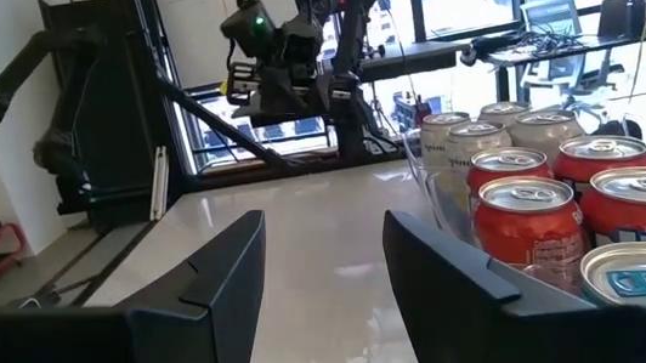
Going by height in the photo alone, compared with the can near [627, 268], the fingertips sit higher.
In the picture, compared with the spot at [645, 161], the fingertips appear lower.
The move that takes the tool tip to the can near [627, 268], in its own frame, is 124 millimetres right, 41 millimetres down and 35 millimetres forward.
